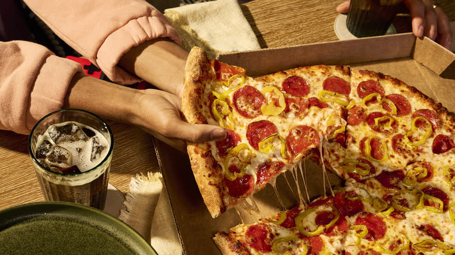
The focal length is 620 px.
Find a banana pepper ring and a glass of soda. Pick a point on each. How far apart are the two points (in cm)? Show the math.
Banana pepper ring: at (319, 227), depth ≈ 70.8 cm
Glass of soda: at (73, 156), depth ≈ 56.8 cm
Gap in the image plane ≈ 26.2 cm
Depth gap = 70.8 - 56.8 = 14.0 cm
Straight-line distance = sqrt(gap in the image plane^2 + depth gap^2) = sqrt(26.2^2 + 14.0^2) = 29.7 cm
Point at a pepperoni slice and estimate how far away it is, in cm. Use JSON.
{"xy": [301, 139], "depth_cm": 73.3}
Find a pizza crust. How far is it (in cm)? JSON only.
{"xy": [202, 151], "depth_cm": 67.9}
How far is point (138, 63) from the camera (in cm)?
74.3
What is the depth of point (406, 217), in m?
0.72
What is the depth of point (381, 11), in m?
0.81
